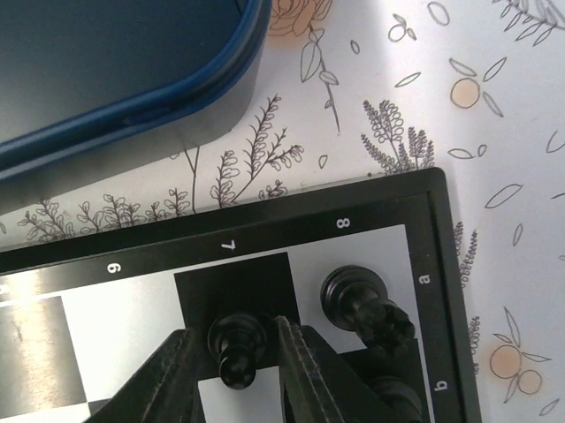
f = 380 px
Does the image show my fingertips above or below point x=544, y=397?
above
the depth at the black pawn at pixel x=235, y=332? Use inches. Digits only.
3.9
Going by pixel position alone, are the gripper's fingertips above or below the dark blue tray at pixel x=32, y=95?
below
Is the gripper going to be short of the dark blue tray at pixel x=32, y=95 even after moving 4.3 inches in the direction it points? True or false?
false
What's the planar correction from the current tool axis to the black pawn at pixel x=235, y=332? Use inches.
0.1 left / 0.1 up
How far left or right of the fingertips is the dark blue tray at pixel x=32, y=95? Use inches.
2.6 left
